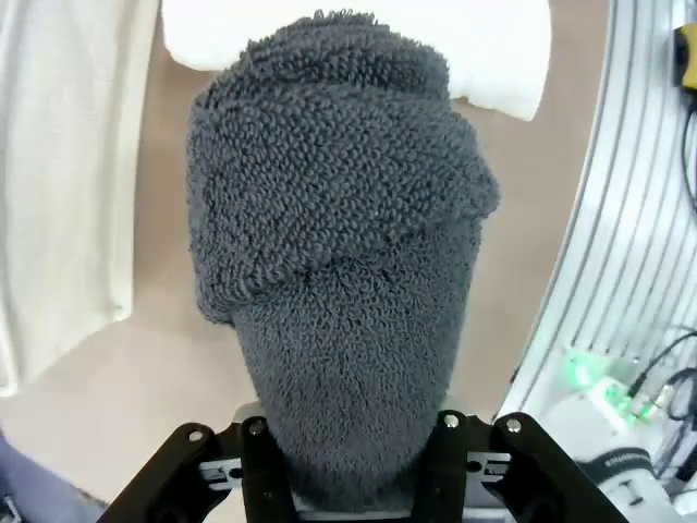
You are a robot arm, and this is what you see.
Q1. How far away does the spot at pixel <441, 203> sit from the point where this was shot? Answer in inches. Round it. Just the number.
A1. 3

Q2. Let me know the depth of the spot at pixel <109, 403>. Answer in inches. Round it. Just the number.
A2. 13

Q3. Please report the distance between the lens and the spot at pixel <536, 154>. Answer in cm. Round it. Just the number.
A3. 24

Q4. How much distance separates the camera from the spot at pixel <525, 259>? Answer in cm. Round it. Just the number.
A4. 26

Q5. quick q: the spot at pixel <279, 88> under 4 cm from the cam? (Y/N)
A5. N

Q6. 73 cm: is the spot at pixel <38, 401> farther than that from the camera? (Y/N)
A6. N

